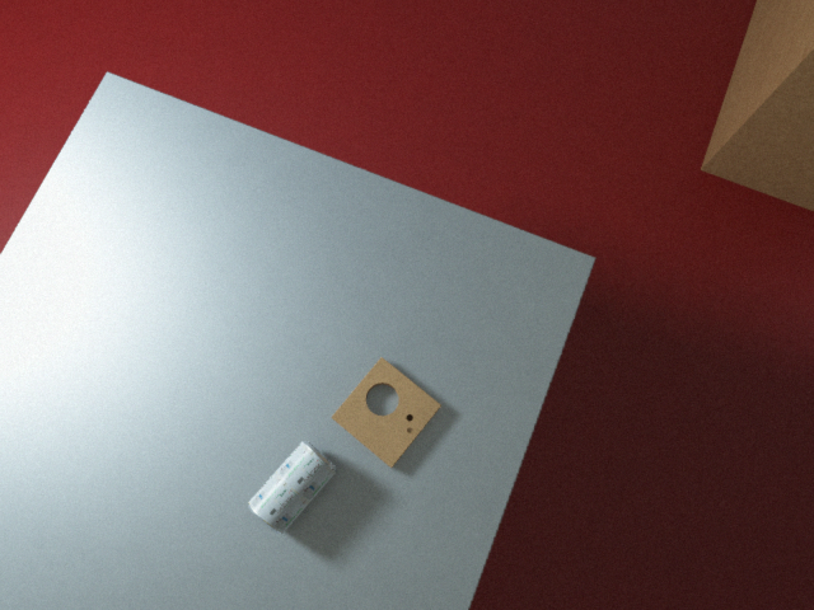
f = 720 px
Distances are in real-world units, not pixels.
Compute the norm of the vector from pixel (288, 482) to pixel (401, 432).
18.0 cm.
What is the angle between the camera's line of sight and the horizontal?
76 deg.
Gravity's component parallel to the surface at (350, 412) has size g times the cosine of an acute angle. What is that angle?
90 deg.
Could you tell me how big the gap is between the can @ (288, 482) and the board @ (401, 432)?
4.8 cm.
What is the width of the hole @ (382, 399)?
5.0 cm.
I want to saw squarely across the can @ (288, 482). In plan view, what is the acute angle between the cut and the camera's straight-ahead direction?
49 deg.
